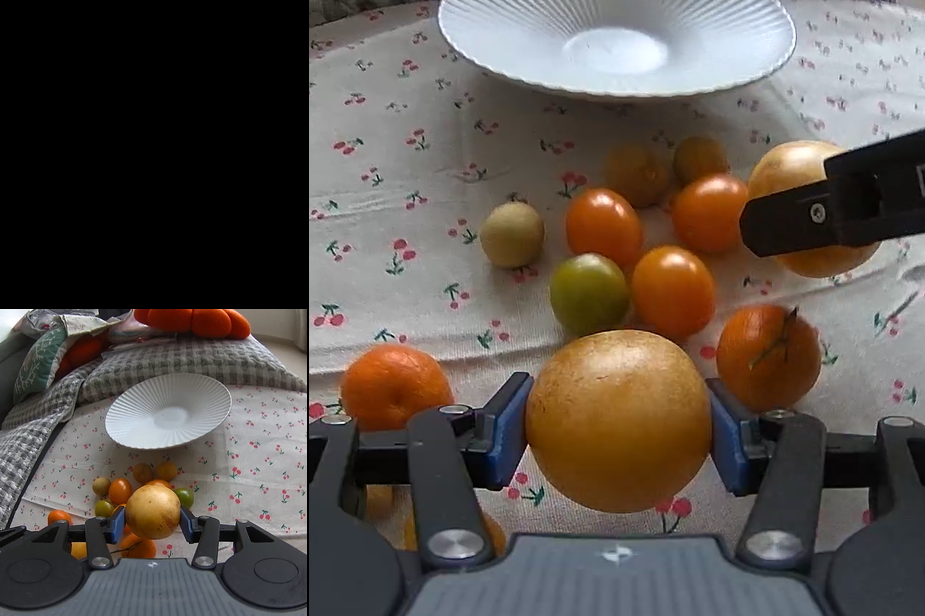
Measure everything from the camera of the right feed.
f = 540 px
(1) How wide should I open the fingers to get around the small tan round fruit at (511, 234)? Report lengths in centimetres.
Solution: 2.7cm
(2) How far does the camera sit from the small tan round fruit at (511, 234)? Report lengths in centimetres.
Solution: 21.3cm
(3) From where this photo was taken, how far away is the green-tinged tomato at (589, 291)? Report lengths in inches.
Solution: 7.6in
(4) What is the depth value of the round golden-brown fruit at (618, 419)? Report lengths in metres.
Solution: 0.120m
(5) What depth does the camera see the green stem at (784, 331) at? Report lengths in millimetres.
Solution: 177mm
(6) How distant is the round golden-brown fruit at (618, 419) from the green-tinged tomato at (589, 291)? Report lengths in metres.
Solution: 0.079m
